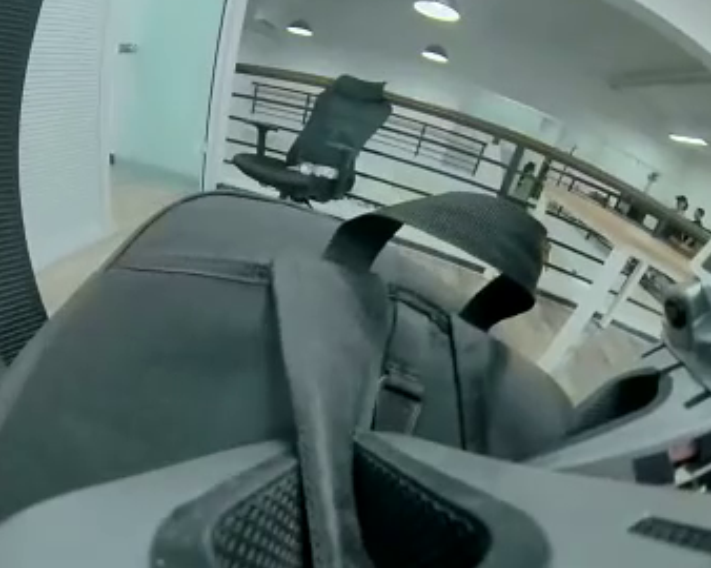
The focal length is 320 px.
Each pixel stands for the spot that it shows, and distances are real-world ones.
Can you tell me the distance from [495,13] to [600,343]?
466.0 cm

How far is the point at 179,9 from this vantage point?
1501 mm

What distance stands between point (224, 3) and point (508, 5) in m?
4.276

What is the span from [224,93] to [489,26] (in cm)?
426.2

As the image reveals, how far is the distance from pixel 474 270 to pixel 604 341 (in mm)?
1111

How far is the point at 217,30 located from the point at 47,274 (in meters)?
1.765

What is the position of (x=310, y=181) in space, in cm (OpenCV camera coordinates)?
(-22.2, -50.8, 151.6)

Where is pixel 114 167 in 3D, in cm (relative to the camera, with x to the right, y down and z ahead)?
(-196.7, -95.8, 210.0)

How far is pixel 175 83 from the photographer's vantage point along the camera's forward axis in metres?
1.777

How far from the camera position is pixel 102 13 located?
820 millimetres

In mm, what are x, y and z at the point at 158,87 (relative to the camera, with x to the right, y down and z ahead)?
(-1390, -1411, 1795)

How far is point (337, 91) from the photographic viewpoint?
1.736m

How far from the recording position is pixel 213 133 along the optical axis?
197.1 cm

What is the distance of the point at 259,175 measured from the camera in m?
1.461

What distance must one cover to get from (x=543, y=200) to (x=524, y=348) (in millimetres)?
872

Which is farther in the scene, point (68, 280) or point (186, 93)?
point (186, 93)

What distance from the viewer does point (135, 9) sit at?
1477 mm

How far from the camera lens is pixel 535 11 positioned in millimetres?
3396

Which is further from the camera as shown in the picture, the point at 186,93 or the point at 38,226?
the point at 186,93

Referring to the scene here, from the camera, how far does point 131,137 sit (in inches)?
78.50
